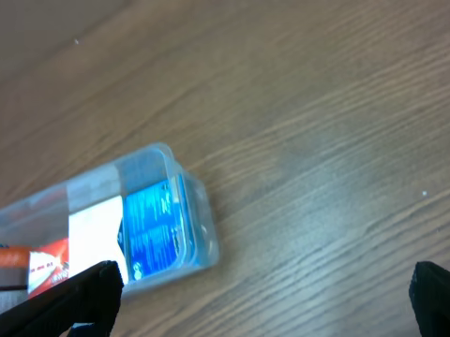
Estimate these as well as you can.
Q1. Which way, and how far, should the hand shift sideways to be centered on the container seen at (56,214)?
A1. 266 mm to the left.

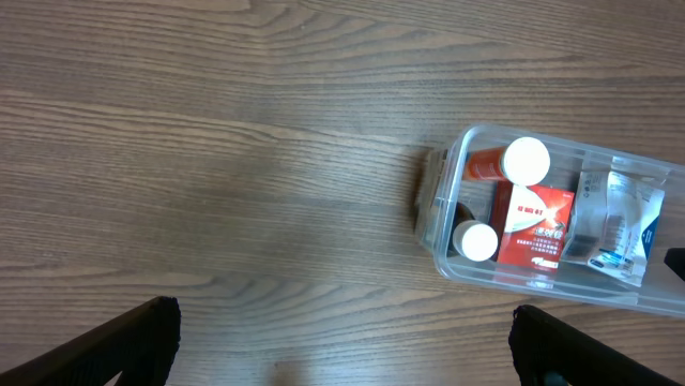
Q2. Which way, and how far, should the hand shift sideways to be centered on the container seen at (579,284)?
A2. 238 mm to the right.

